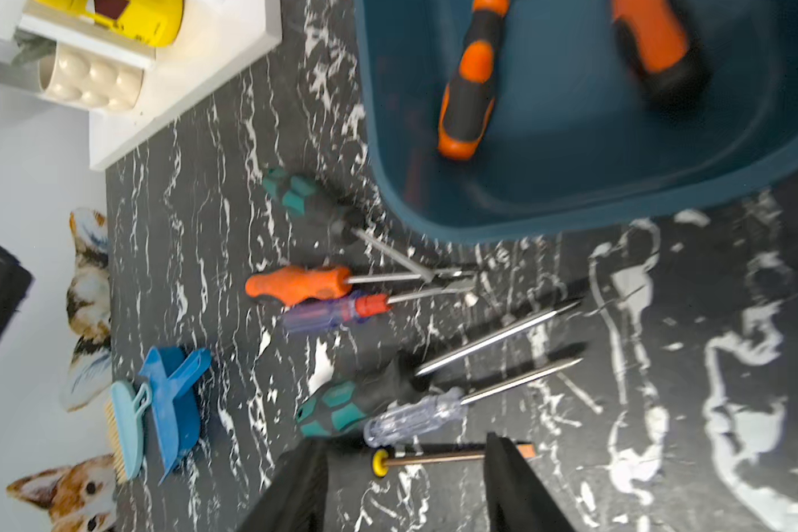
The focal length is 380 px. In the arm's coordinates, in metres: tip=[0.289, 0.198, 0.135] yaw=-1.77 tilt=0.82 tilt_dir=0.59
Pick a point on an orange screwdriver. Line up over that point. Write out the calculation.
Orange screwdriver: pixel (291, 284)
Where the gripper would land: (552, 365)
Offset right in the image ≈ -0.176 m
Offset up in the image ≈ 0.032 m
Image right, in the arm's axes = (cos(yaw), sin(yaw)) = (cos(-1.77), sin(-1.77)) = (-0.198, -0.980)
Image up, in the arm's axes = (-sin(yaw), cos(yaw)) = (0.980, -0.198)
Move = offset right × image right + offset up × image up = -0.176 × (-0.198, -0.980) + 0.032 × (0.980, -0.198) = (0.066, 0.166) m
Target = tip + move = (0.289, 0.198) + (0.066, 0.166) = (0.355, 0.364) m
Distance to move = √(0.066² + 0.166²) = 0.179 m
Lined up before moving (within 0.02 m)? 0.179 ≥ 0.02, so no
